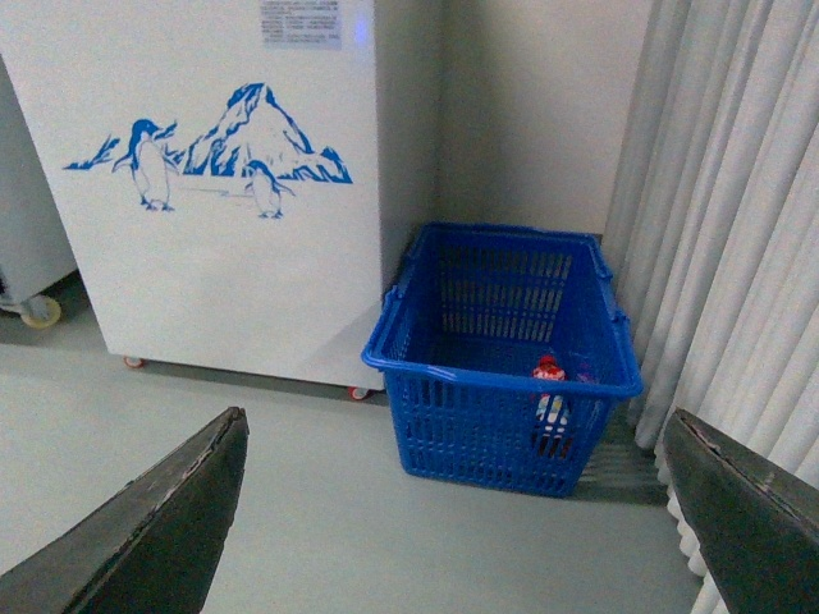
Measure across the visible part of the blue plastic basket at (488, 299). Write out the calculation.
Real size ≈ 33.5 cm
Opposite edges: (369, 343), (638, 372)
Size in the image = √((638 − 369)² + (372 − 343)²) = 271 px
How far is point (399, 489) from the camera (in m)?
0.763
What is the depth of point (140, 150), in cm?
70.4
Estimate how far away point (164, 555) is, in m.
0.073
